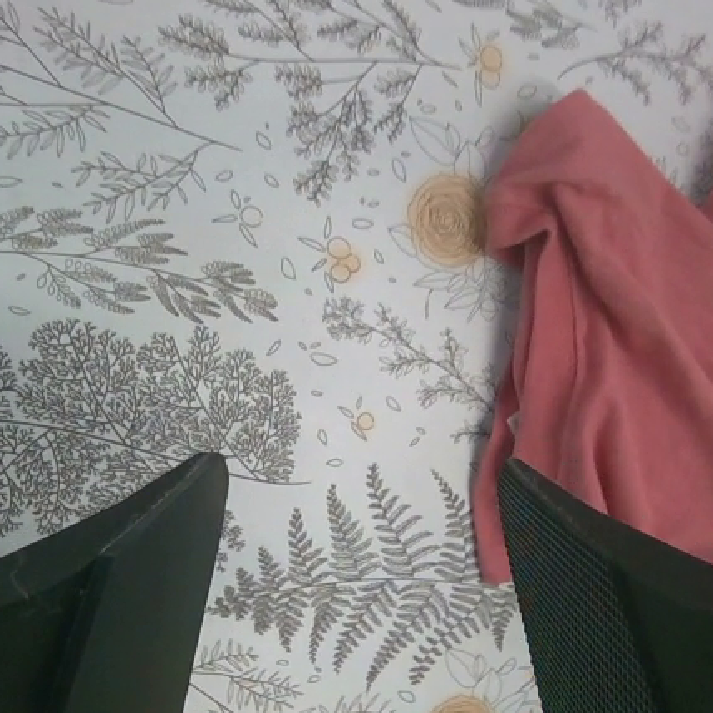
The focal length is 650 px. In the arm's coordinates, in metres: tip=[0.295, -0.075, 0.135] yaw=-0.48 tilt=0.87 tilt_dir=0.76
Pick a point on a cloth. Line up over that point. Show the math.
Cloth: pixel (705, 381)
Where the gripper would land: (255, 417)
Offset right in the picture ≈ 0.174 m
Offset up in the picture ≈ 0.015 m
Picture right, in the arm's axes = (cos(yaw), sin(yaw)) = (cos(-0.48), sin(-0.48)) = (0.887, -0.462)
Picture up, in the arm's axes = (-sin(yaw), cos(yaw)) = (0.462, 0.887)
Move = offset right × picture right + offset up × picture up = 0.174 × (0.887, -0.462) + 0.015 × (0.462, 0.887) = (0.161, -0.067) m
Goal = tip + move = (0.295, -0.075) + (0.161, -0.067) = (0.456, -0.142) m
Distance to move = √(0.161² + (-0.067)²) = 0.174 m
Lined up to begin with (within 0.02 m)? 0.174 ≥ 0.02, so no
